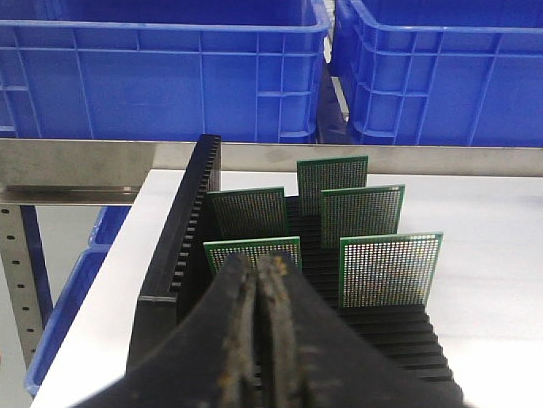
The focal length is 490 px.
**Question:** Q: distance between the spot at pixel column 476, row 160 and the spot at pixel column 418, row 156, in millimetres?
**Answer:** 73 mm

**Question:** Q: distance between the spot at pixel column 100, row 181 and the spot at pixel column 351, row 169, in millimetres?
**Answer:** 357 mm

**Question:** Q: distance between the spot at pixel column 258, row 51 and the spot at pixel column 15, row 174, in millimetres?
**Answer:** 351 mm

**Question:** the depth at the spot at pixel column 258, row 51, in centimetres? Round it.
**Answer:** 54 cm

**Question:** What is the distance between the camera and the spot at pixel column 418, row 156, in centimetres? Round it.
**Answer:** 62 cm

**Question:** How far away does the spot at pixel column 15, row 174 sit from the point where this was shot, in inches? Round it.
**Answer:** 25 in

